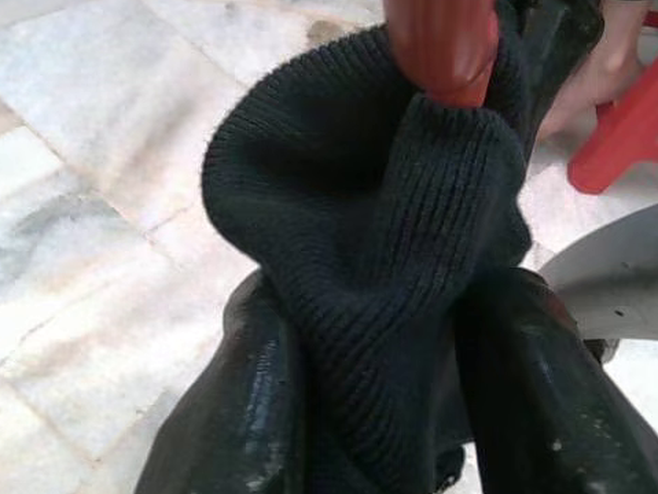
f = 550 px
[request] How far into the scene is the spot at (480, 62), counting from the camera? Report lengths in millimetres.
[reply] The camera is 65 mm from the spot at (480, 62).
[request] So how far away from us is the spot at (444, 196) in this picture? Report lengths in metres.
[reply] Somewhere near 0.070 m.
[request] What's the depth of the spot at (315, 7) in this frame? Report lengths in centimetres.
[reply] 108.4 cm from the camera.
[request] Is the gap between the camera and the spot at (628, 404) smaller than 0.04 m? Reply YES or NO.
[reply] NO
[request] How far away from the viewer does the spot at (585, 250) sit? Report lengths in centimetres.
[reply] Its depth is about 39.4 cm.
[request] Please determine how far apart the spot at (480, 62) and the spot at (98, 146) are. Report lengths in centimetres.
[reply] The distance is about 92.8 cm.
